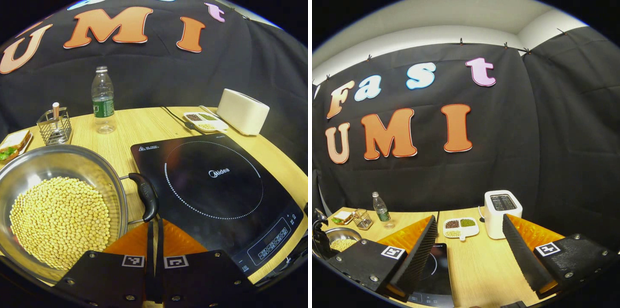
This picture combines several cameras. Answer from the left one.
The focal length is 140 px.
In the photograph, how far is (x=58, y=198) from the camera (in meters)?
0.183

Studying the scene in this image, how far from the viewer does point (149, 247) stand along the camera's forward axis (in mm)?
85

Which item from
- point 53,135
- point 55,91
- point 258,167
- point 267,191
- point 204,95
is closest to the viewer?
point 267,191

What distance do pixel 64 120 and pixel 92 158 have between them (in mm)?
217

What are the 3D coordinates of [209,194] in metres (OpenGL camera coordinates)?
(0.085, -0.068, -0.187)

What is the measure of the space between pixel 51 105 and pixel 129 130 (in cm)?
44.3

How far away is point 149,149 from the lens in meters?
0.264

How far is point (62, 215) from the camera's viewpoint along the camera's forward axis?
0.535 feet

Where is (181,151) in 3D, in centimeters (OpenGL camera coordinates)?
(5.4, 0.5, -26.5)

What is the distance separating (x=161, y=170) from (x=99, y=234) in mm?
153

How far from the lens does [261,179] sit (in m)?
0.213

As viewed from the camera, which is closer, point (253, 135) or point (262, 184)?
point (262, 184)

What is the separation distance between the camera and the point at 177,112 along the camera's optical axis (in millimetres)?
569

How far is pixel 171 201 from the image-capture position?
17.5 cm

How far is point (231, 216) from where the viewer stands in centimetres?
15.3

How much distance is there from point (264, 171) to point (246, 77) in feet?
2.422

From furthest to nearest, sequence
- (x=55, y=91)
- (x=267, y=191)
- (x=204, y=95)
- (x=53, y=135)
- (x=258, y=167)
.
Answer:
(x=204, y=95), (x=55, y=91), (x=53, y=135), (x=258, y=167), (x=267, y=191)

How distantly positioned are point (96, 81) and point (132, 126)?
20.6 cm

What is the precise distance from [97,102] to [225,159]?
355mm

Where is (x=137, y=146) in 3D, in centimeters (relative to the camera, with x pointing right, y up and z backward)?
(-3.2, 1.6, -26.8)

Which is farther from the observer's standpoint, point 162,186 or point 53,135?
point 53,135

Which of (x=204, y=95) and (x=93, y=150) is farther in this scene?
(x=204, y=95)

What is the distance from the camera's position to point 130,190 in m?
0.238
